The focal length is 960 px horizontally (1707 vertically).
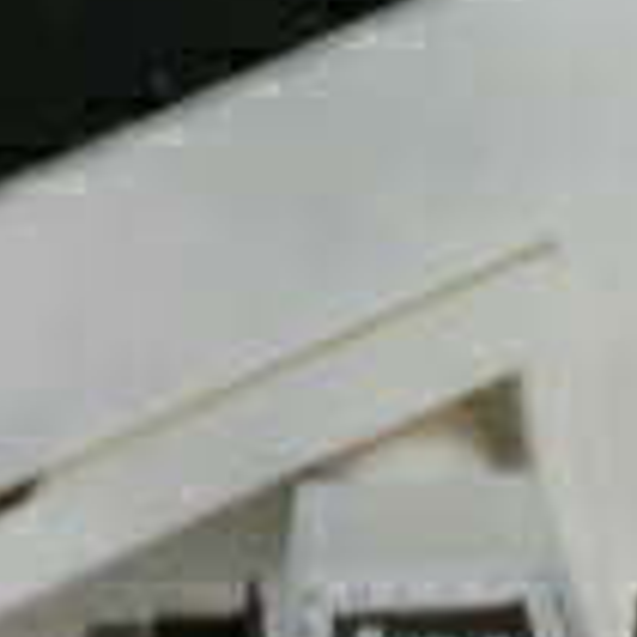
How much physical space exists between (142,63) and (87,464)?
3.9 cm

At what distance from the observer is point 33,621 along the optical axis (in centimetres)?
15.7

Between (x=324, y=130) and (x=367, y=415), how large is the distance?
0.022m

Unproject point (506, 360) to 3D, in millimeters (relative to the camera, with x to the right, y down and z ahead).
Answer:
(24, 3, 122)

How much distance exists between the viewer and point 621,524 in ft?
0.404

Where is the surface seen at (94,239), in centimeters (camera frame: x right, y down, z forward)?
(-2.8, -0.6, 12.4)

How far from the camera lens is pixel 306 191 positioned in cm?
12.1

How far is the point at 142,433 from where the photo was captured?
0.127 m

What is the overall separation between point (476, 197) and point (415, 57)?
0.041 ft

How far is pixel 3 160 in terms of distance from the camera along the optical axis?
15.3cm

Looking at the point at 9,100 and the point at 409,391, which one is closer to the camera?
the point at 409,391

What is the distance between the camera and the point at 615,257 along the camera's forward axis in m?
0.120

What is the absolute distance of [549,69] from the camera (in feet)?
0.387

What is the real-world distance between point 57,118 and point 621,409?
8.8 cm

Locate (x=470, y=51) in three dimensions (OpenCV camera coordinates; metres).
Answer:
(0.019, -0.019, 0.118)

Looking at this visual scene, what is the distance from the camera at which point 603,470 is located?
12.2cm

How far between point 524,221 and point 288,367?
1.27 inches

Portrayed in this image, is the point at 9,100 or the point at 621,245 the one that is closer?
the point at 621,245

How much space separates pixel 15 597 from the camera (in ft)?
0.418

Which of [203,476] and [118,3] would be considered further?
[118,3]
